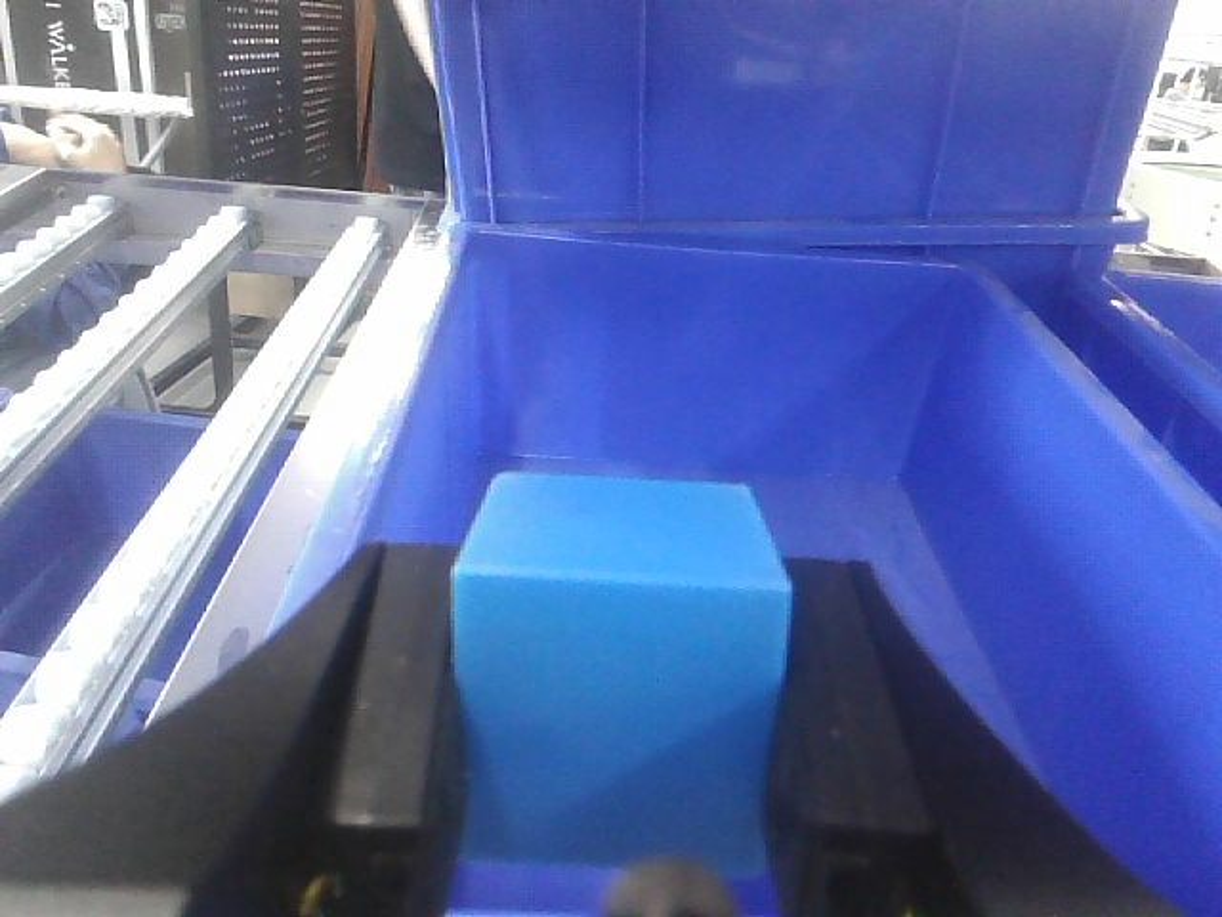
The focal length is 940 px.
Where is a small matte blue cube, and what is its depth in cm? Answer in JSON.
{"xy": [621, 606], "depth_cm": 9.4}
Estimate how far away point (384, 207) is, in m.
1.112
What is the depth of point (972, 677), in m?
0.527
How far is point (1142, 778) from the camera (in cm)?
40.1
